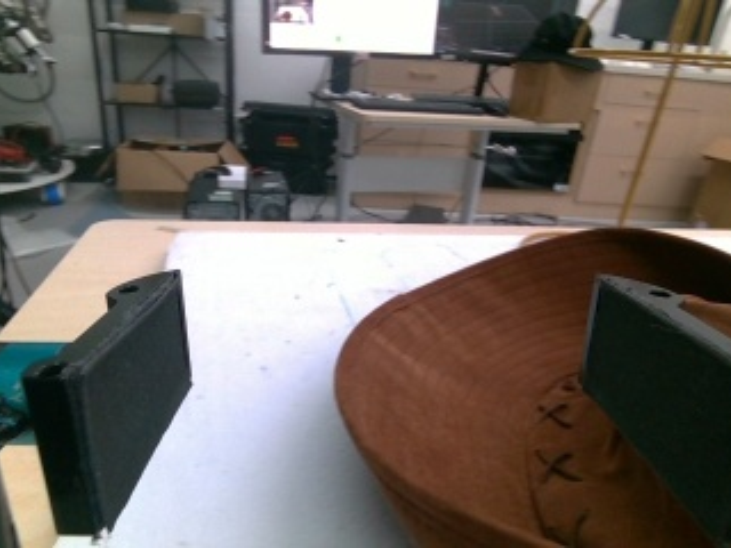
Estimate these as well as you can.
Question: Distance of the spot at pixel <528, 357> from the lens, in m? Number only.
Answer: 0.293

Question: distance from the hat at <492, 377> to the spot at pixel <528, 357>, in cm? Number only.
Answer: 3.5

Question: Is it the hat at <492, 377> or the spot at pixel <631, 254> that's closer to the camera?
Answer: hat at <492, 377>

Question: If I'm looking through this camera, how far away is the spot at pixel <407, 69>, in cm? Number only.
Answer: 262.0

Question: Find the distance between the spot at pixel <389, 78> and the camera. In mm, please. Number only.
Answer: 2621

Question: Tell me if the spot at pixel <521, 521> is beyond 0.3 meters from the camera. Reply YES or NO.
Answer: NO

